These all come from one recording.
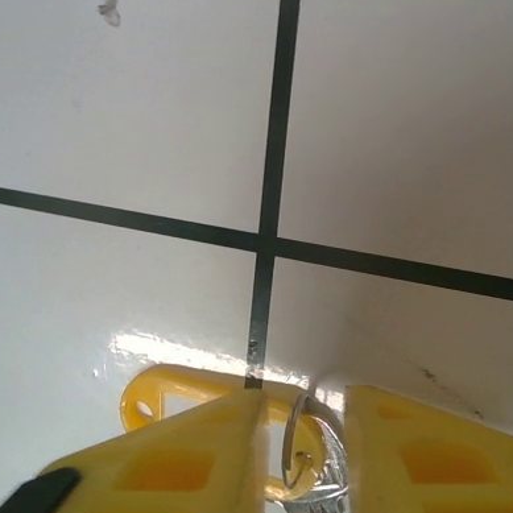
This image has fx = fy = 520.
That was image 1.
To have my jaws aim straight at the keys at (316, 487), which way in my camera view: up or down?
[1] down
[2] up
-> 1
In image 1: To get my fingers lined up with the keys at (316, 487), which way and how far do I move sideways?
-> 3 mm to the right
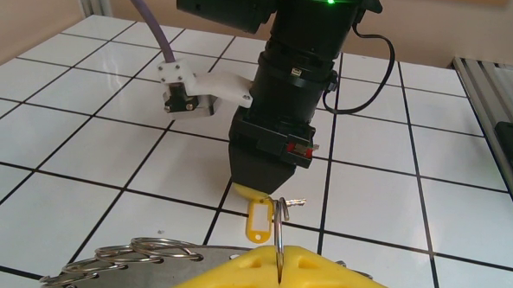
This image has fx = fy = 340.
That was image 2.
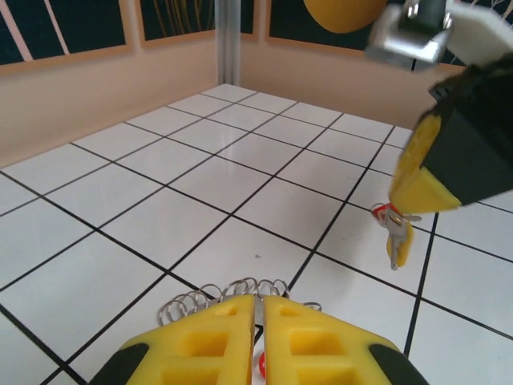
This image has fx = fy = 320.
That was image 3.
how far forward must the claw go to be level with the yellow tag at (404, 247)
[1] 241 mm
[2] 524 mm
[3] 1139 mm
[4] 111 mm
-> 4
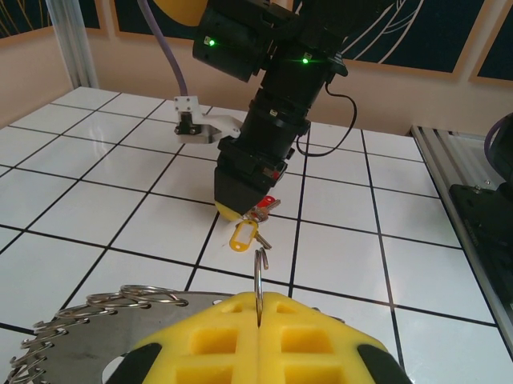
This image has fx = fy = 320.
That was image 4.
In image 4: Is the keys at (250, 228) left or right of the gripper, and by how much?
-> 8 mm to the left
